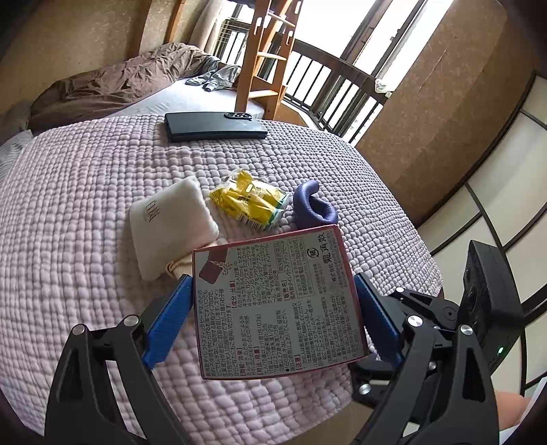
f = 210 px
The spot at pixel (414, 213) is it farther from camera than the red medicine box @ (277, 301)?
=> yes
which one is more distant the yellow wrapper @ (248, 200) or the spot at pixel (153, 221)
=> yellow wrapper @ (248, 200)
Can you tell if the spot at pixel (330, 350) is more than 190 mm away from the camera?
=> no
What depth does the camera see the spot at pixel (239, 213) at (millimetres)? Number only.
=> 203
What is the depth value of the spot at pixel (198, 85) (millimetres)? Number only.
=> 1329
